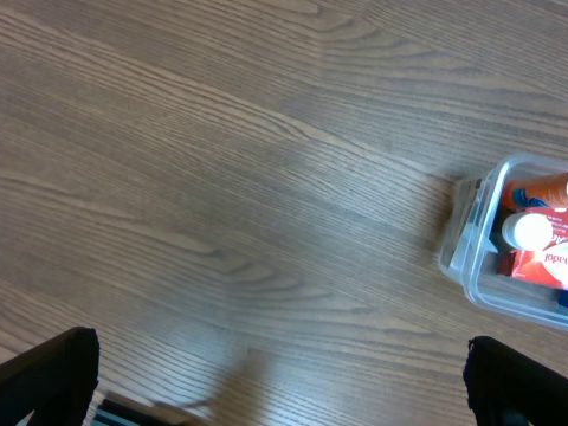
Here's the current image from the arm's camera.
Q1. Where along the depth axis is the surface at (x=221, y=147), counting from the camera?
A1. 41.8 cm.

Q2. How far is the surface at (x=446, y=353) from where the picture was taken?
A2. 42.1 cm.

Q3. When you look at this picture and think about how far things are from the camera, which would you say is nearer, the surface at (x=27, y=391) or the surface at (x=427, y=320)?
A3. The surface at (x=27, y=391).

